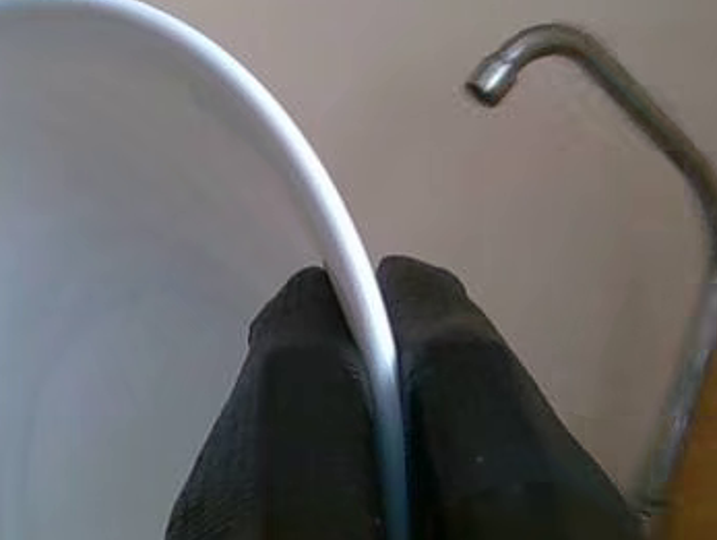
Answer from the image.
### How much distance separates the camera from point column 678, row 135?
521 mm.

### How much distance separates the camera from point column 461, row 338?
73 mm.

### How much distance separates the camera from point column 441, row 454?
64 mm.

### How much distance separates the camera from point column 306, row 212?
82 mm.

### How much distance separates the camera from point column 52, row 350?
148 mm.

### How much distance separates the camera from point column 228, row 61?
93 mm.

